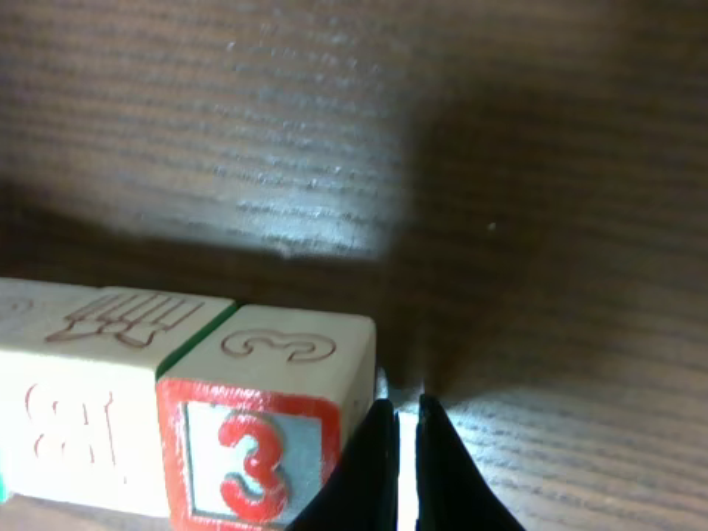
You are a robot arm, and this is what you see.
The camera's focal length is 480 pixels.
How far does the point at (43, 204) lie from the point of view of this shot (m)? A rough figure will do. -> 0.11 m.
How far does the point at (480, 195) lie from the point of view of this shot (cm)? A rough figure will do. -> 9 cm.
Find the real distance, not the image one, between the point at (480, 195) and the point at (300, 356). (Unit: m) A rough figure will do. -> 0.04 m.
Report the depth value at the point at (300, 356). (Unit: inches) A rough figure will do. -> 3 in.
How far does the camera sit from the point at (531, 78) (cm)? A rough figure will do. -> 8 cm.
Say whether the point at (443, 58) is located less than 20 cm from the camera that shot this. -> Yes.
